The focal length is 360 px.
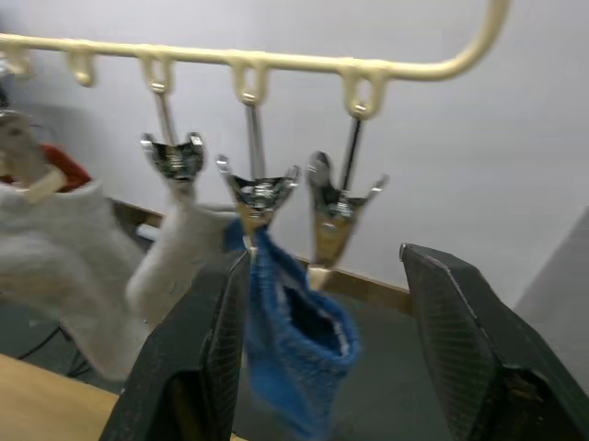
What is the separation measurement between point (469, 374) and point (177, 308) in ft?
0.188

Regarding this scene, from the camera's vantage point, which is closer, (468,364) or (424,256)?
(468,364)

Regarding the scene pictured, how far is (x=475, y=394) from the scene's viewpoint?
6.4 cm

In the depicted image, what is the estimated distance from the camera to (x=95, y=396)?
0.281 meters

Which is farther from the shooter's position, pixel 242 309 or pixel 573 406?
pixel 242 309

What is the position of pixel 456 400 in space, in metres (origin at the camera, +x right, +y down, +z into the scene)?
(0.032, 0.036, 0.070)

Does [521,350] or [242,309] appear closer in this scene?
[521,350]

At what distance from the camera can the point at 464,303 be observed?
0.228ft

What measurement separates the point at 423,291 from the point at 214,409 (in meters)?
0.055

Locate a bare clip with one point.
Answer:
(335, 215)

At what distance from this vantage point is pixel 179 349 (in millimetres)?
62

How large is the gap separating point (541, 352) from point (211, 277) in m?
0.065

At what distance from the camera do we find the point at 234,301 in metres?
0.078

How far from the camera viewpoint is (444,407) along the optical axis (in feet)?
0.246

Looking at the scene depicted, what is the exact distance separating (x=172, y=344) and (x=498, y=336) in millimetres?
57

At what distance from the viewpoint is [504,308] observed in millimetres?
70

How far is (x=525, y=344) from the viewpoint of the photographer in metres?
0.062

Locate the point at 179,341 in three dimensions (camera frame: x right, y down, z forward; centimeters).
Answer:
(-2.1, 2.2, 6.4)
